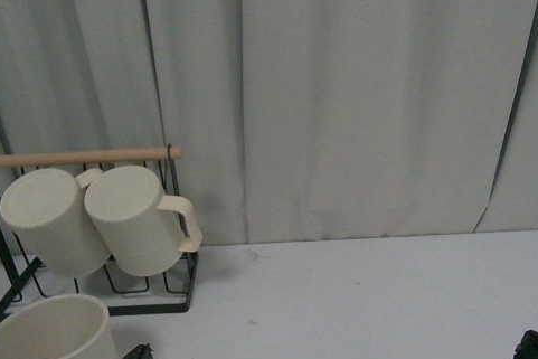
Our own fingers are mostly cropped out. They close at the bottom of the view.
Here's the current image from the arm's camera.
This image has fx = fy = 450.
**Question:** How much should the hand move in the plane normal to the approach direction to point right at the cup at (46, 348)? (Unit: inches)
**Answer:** It's 8.8 inches to the left and 8.4 inches down in the gripper's frame.

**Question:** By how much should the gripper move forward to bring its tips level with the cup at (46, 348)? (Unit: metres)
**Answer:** It's 0.227 metres.

